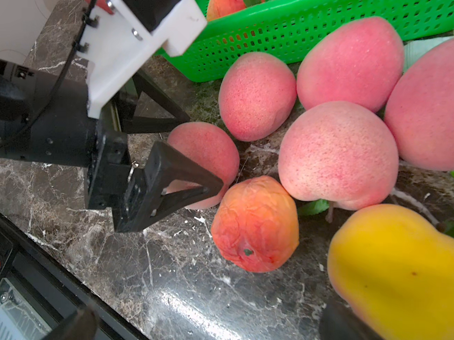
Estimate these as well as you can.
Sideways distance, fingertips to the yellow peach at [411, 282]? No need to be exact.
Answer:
right: 4 inches
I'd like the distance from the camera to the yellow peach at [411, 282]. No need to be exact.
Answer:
5 inches
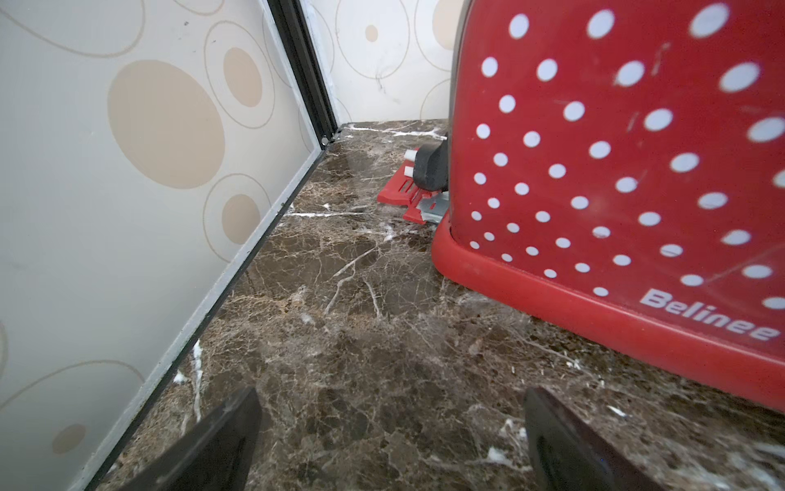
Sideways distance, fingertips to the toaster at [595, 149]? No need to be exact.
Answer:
right: 3 inches
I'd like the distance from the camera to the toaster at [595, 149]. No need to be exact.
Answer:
4 inches
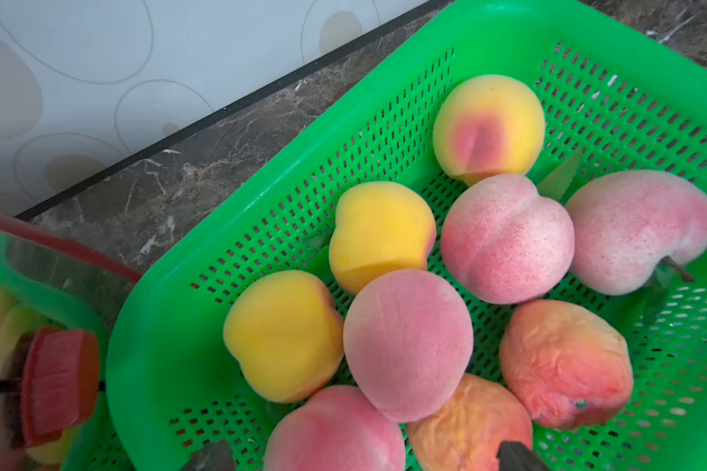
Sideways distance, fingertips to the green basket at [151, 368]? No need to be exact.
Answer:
left: 5 inches
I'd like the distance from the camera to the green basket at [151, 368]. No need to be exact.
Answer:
7 inches
